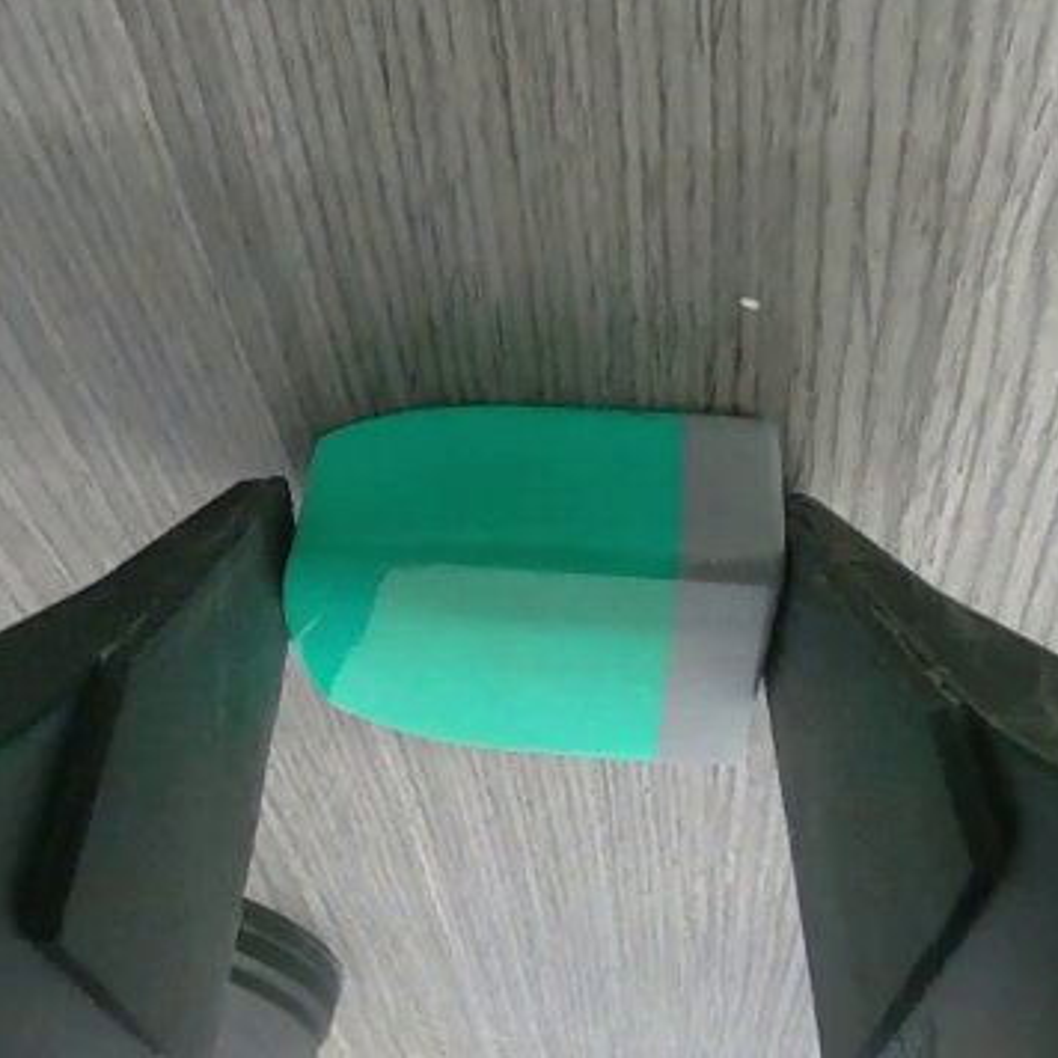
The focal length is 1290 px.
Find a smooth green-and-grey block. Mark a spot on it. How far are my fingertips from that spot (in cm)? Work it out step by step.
Where the fingertips would meet: pixel (512, 506), depth ≈ 14.9 cm
Smooth green-and-grey block: pixel (515, 583), depth ≈ 12.7 cm
Ahead = object depth - fingertip depth = 12.7 - 14.9 = -2.2 cm
Right of the fingertips ≈ 0.1 cm
Down from the fingertips ≈ 0.5 cm
Total distance = √(ahead² + right² + down²) = √((-2.2)² + 0.1² + 0.5²) = 2.3 cm
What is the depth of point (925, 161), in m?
0.114
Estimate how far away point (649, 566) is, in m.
0.126
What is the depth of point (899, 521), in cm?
15.1
